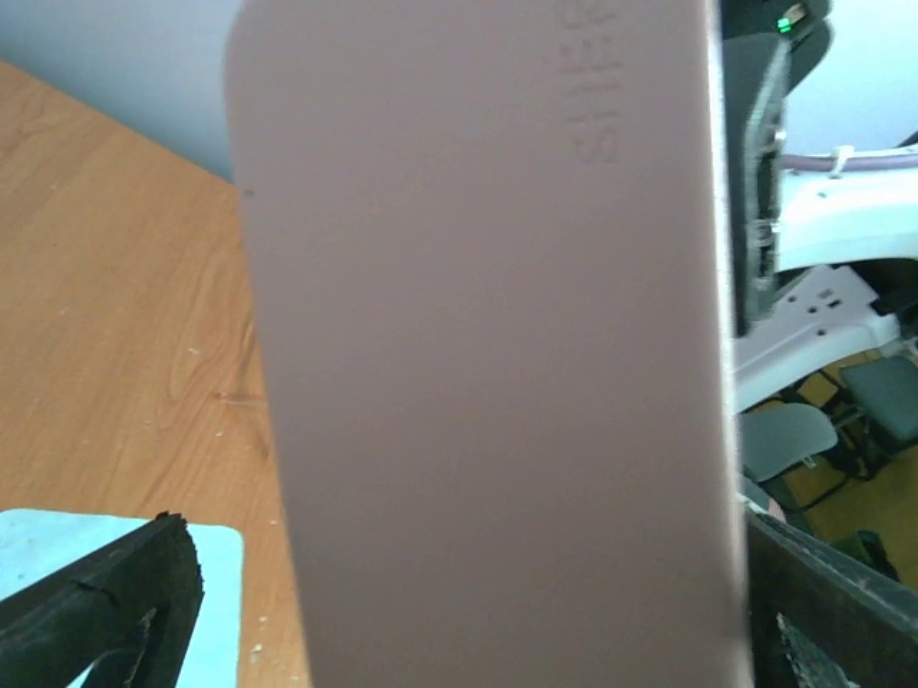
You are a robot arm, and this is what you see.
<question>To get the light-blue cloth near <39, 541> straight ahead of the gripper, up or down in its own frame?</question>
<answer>down</answer>
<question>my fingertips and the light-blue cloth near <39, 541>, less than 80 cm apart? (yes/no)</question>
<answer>yes</answer>
